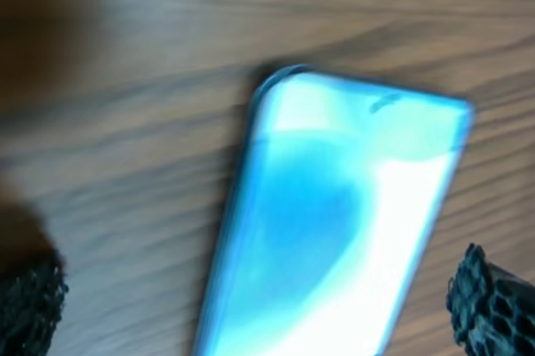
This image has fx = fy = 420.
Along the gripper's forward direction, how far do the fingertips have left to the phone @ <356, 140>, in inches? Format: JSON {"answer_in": 1.2}
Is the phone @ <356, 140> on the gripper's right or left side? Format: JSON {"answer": "right"}
